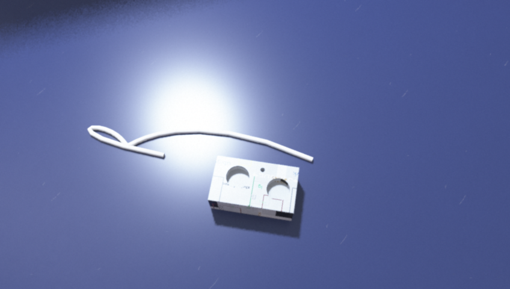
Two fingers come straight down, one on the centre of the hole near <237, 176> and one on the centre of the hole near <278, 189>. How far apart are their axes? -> approximately 4.8cm
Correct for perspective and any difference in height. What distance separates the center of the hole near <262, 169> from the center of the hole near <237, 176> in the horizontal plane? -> approximately 3.0cm
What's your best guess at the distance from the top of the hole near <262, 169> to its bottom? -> approximately 0.8cm
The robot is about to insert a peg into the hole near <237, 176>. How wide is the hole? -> approximately 2.7cm
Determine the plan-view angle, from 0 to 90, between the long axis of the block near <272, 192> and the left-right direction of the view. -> approximately 9°
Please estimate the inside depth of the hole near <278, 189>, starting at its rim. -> approximately 0.9cm
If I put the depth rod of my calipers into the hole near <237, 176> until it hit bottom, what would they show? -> approximately 1.1cm
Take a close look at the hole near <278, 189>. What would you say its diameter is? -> approximately 2.7cm
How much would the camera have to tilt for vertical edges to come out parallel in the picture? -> approximately 66°
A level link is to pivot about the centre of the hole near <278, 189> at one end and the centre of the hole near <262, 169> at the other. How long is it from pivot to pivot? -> approximately 2.9cm
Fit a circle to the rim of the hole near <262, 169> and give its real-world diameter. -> approximately 0.6cm
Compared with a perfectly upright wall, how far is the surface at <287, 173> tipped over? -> approximately 90°
